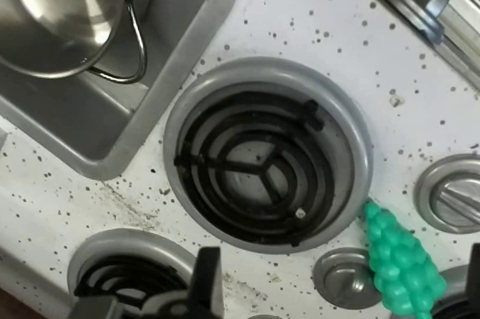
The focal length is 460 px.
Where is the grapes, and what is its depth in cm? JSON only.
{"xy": [403, 261], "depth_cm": 27.1}
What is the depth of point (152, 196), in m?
0.331
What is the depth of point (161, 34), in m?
0.274
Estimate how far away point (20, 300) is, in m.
0.427
